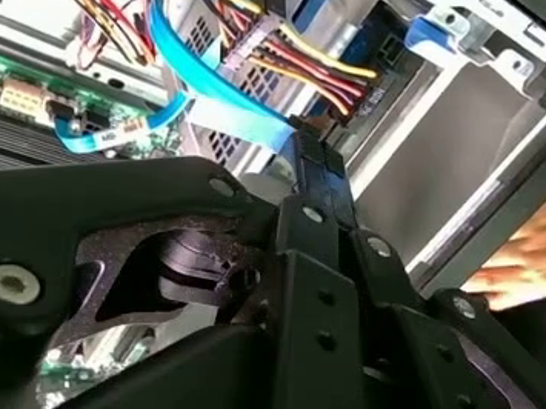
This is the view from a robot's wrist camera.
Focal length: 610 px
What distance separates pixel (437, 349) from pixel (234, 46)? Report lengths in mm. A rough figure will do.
About 109 millimetres.
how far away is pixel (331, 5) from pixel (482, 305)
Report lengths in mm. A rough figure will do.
roughly 128 millimetres
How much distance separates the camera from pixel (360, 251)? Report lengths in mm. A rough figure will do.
124 millimetres, roughly.
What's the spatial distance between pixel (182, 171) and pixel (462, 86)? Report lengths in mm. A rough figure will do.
Estimated: 209 millimetres.
